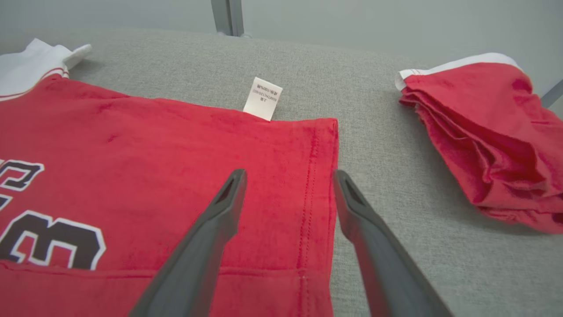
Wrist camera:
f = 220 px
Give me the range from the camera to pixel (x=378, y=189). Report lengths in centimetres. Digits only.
16.6

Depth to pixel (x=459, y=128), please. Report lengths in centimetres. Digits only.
14.6

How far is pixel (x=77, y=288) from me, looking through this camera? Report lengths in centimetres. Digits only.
11.5

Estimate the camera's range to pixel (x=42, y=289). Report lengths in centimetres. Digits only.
11.3

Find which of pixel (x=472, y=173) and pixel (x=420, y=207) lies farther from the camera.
pixel (x=420, y=207)

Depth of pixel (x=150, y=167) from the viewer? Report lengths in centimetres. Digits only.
15.8

